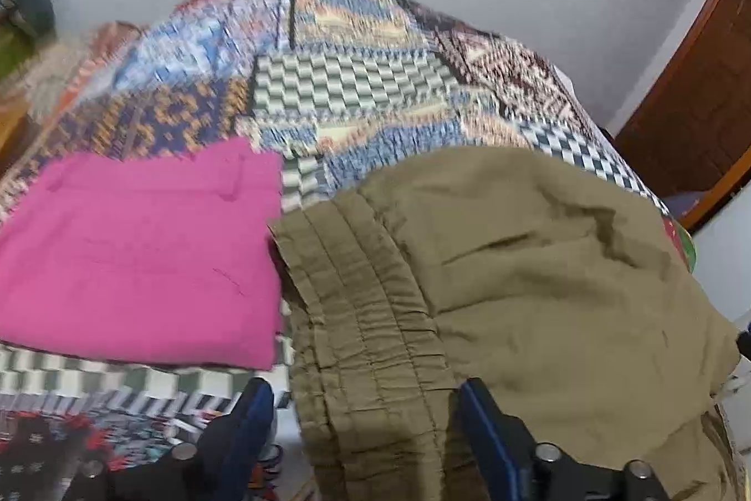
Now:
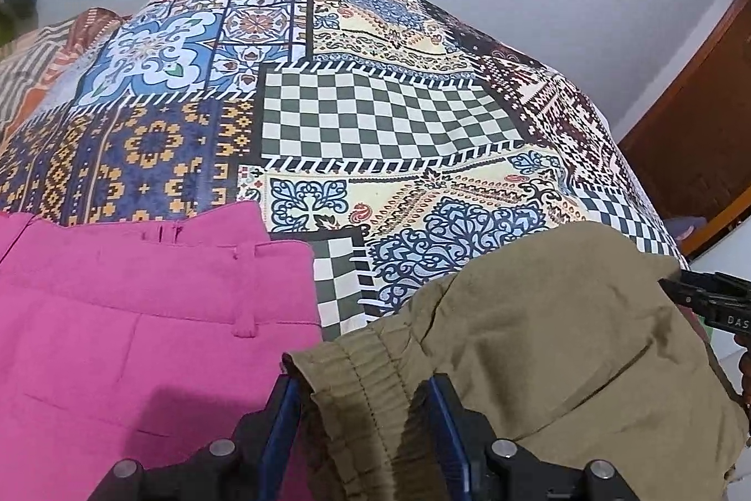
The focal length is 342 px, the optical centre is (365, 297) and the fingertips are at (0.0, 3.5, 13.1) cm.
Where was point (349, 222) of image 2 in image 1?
[316, 149]
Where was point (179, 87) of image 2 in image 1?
[194, 74]
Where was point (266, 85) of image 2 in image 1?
[258, 67]
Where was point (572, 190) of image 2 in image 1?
[507, 117]
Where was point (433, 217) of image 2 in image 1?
[378, 140]
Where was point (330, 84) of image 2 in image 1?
[307, 63]
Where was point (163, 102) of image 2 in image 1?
[182, 84]
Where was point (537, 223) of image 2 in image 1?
[452, 129]
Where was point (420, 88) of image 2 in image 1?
[381, 59]
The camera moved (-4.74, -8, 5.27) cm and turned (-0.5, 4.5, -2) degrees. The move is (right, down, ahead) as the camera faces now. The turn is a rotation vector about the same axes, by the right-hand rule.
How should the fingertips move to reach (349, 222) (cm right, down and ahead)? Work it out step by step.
In image 1: (316, 149)
Lens distortion: too large to triangulate
Depth: about 20.7 cm
Right of the camera = (x - centre x) * depth / focal length = (349 - 365) * 20.7 / 342 = -1.0 cm
Down from the camera = (y - centre y) * depth / focal length = (222 - 297) * 20.7 / 342 = -4.5 cm
Offset = (right, down, depth) - fingertips = (-1.0, -4.5, 20.7) - (0.0, 3.5, 13.1) = (-1.0, -8.0, 7.6) cm
Would the fingertips close on that exact spot? no
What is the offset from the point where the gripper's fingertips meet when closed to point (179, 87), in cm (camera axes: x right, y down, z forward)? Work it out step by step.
In image 1: (194, 74)
Lens distortion: too large to triangulate
Depth: about 19.3 cm
Right of the camera: about -14.1 cm
Down from the camera: about -15.8 cm
Offset = (right, down, depth) - fingertips = (-14.1, -15.8, 19.3) - (0.0, 3.5, 13.1) = (-14.1, -19.3, 6.2) cm
Would the fingertips close on that exact spot? no
